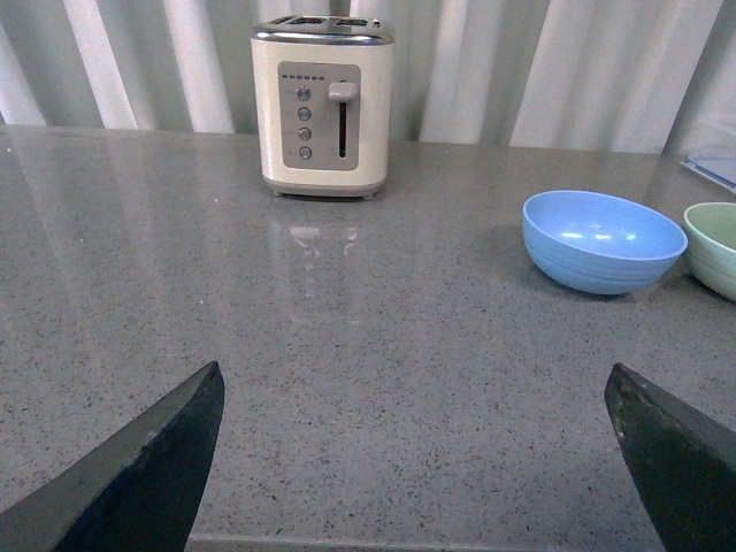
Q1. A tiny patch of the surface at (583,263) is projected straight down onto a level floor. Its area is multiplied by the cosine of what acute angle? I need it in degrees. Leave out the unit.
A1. 74

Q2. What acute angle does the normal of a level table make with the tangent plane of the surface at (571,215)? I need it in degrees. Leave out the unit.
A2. 22

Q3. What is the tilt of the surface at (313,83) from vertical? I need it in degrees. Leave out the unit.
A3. 1

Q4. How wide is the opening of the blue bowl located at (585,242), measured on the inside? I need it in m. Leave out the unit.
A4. 0.124

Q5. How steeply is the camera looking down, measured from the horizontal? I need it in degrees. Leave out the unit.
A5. 31

